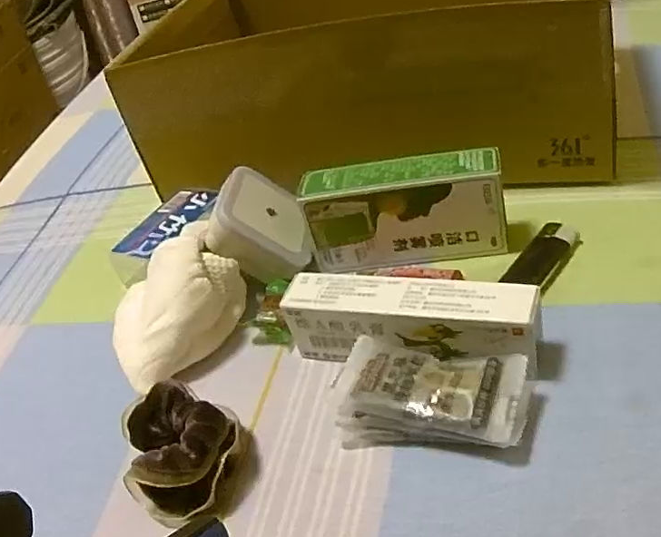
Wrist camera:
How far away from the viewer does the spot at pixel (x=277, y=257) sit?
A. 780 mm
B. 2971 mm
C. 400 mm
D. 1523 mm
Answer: C. 400 mm
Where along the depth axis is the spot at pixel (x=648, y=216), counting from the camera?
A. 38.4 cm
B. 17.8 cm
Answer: A. 38.4 cm
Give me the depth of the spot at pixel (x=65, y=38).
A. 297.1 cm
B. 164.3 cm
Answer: B. 164.3 cm
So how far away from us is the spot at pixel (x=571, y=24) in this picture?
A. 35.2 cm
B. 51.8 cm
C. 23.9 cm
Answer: A. 35.2 cm
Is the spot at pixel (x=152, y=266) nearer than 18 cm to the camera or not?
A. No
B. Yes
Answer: A. No
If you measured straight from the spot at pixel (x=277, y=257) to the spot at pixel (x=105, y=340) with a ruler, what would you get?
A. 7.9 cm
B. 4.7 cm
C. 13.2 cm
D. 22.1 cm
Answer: C. 13.2 cm
